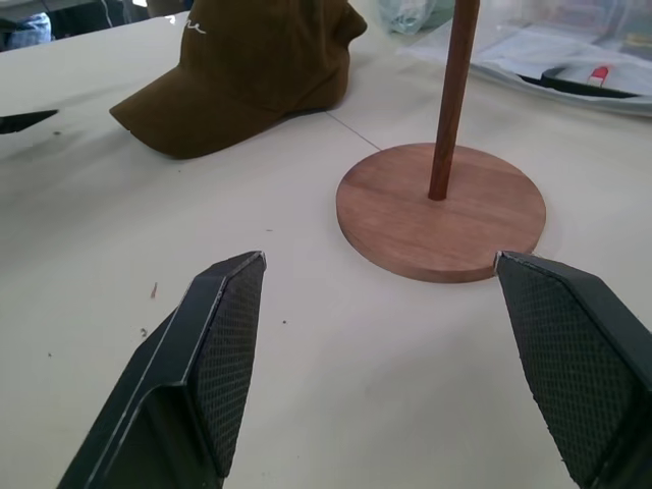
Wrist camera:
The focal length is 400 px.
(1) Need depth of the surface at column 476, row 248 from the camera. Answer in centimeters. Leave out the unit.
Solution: 26.5
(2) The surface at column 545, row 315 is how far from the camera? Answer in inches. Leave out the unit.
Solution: 3.1
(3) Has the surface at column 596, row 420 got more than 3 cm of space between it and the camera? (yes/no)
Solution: yes
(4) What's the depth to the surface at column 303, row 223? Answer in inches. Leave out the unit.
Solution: 11.8
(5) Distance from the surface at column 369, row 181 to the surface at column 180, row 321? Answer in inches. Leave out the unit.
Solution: 10.6
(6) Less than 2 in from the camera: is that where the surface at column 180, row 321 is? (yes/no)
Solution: no
